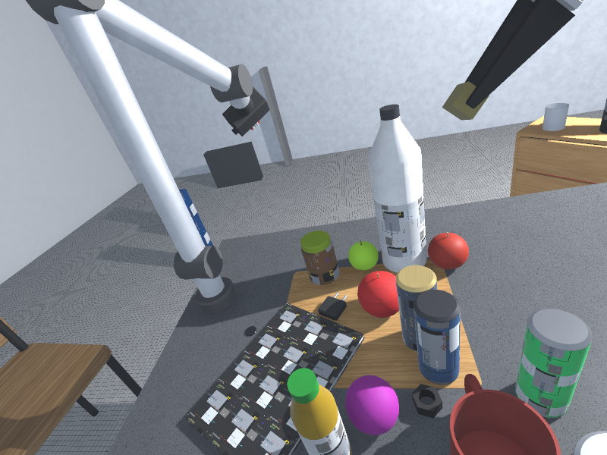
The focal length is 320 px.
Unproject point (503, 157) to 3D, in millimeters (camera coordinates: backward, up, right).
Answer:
(-2472, 542, 1544)

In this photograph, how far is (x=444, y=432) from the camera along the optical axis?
1.281ft

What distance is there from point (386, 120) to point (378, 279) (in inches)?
10.08

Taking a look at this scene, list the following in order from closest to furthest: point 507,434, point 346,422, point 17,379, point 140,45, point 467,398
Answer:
1. point 467,398
2. point 507,434
3. point 346,422
4. point 140,45
5. point 17,379

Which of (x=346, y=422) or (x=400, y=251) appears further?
(x=400, y=251)

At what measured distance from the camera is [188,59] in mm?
572

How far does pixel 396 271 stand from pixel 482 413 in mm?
304

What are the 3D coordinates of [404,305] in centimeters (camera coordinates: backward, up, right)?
(-44.4, -10.9, 13.9)

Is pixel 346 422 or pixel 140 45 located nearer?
pixel 346 422

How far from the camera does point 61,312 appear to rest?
216.4 centimetres

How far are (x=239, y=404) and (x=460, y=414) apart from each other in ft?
0.99

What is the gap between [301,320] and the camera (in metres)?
0.58

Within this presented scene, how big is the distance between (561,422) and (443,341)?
0.517 feet

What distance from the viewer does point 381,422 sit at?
374 millimetres

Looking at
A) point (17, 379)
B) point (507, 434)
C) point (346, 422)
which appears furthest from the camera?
point (17, 379)

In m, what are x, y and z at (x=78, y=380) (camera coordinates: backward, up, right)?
(-0.992, -0.474, -0.697)

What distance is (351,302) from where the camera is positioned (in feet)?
1.97

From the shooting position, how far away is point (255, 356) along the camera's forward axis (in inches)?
21.23

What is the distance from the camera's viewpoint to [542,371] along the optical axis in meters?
0.34

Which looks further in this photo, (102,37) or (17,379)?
(17,379)

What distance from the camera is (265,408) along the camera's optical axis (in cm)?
46.0

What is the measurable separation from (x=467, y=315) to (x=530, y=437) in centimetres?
20.2

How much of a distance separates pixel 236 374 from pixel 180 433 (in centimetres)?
10.8
